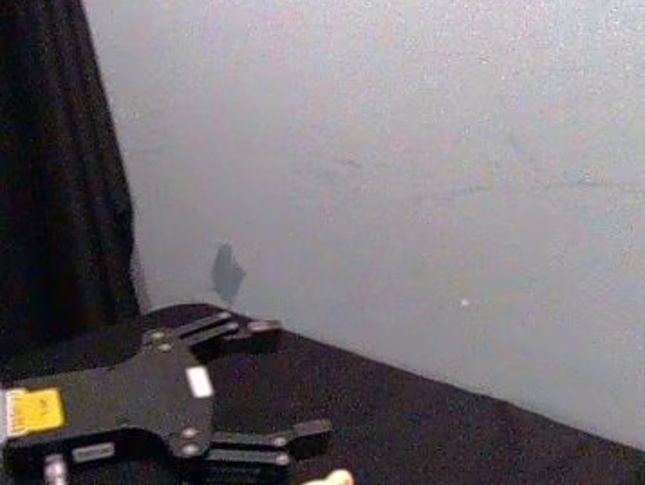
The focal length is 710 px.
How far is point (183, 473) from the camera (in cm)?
32.4
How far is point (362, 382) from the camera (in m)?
0.623
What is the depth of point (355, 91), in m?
0.594
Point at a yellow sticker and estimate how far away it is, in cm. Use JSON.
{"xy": [33, 409], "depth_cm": 33.0}
